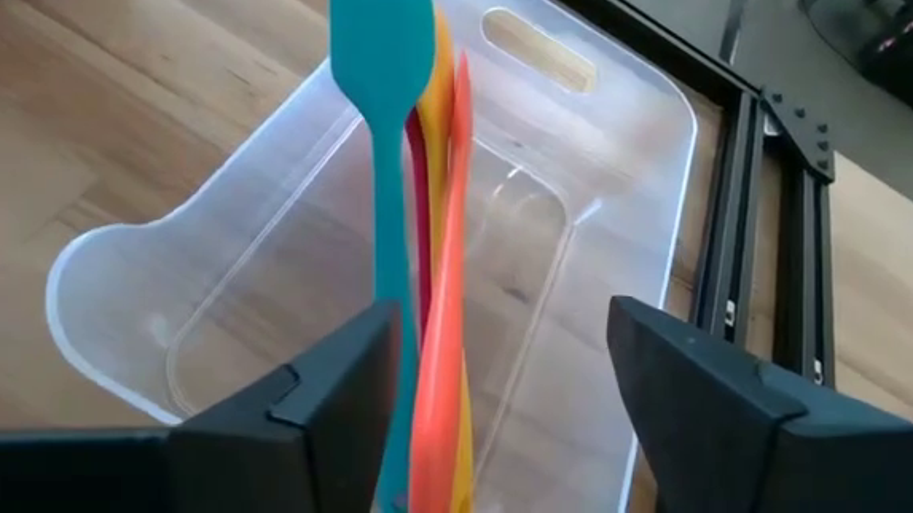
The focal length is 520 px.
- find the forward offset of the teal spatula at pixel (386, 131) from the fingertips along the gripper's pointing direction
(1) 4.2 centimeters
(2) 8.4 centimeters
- 2
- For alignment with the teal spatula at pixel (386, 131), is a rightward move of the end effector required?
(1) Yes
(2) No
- 2
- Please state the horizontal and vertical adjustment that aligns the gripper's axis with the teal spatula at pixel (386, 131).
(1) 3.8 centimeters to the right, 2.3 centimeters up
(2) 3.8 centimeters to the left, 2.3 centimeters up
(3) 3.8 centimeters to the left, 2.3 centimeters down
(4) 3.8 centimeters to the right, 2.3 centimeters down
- 2
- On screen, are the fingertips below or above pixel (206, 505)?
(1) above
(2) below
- 1
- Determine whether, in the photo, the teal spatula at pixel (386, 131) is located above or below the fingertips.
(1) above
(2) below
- 1
